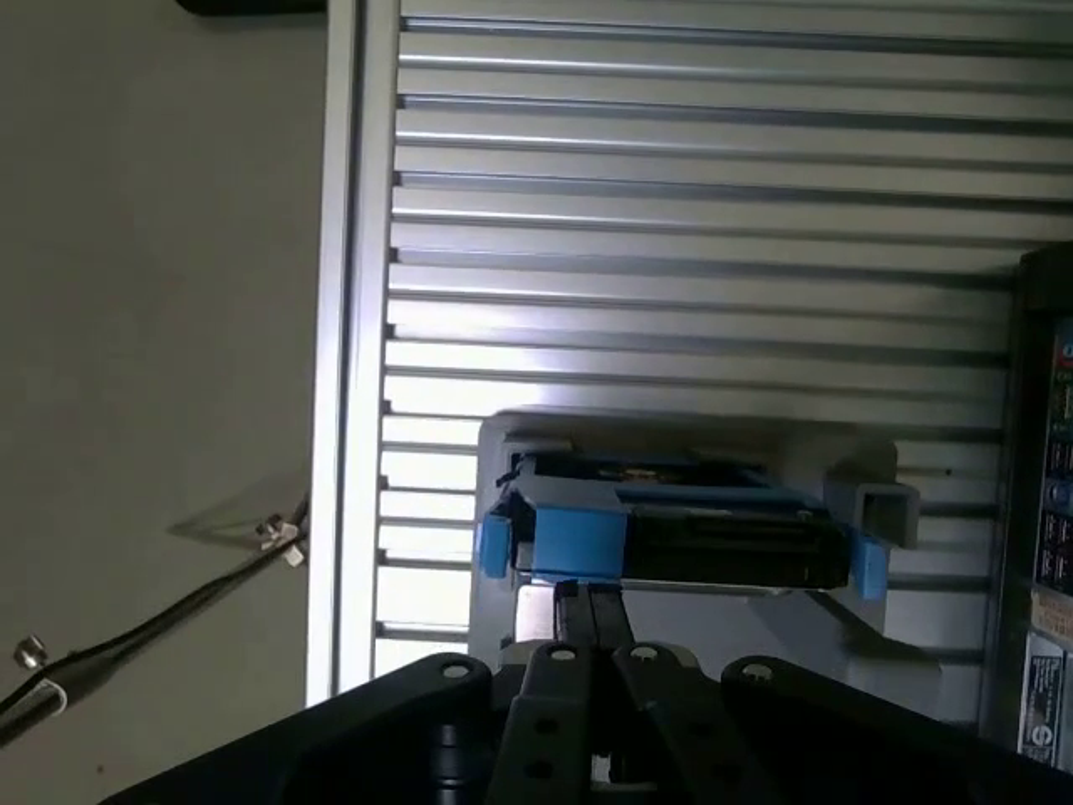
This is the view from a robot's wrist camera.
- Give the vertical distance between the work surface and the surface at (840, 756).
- 254 mm
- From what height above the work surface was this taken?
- 346 mm
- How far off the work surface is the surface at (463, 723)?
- 250 mm
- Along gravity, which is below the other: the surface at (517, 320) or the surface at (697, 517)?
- the surface at (517, 320)
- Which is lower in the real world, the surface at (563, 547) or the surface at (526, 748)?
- the surface at (563, 547)
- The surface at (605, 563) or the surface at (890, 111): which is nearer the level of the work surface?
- the surface at (890, 111)
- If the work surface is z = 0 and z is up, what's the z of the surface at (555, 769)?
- 272 mm
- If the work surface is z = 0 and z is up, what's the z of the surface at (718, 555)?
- 155 mm
